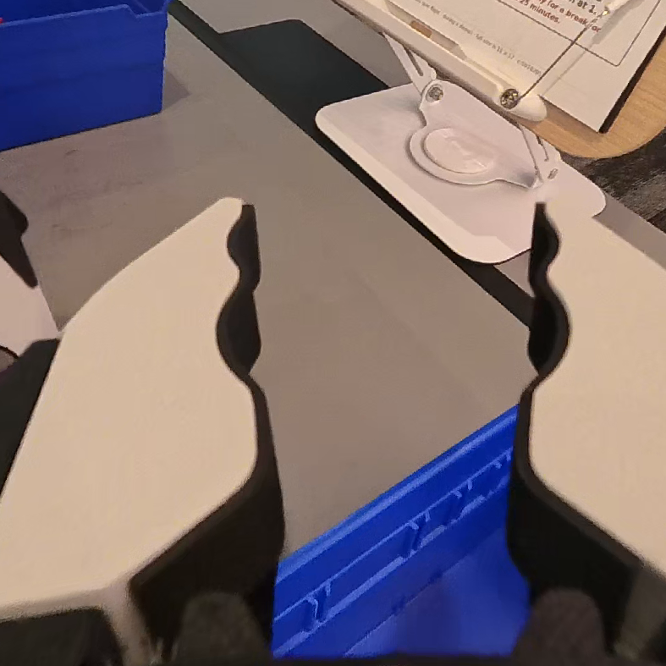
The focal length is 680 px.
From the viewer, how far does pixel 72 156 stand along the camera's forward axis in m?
0.518

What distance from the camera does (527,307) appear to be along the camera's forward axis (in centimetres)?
45.9

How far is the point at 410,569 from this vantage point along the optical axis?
0.305 meters

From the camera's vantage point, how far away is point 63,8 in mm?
644
